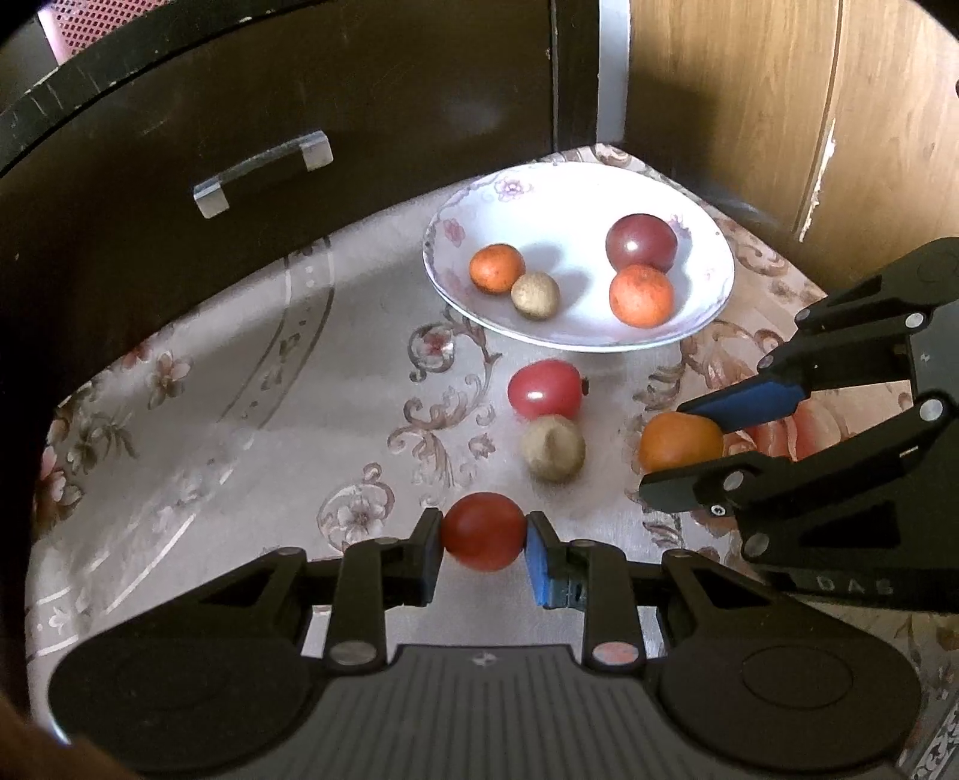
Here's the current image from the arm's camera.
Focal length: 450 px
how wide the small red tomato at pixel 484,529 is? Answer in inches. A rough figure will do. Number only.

1

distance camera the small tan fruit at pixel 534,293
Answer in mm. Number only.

210

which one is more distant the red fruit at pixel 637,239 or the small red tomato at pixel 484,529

red fruit

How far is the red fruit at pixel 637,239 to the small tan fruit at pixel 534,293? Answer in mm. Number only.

63

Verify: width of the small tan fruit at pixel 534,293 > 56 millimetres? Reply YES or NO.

NO

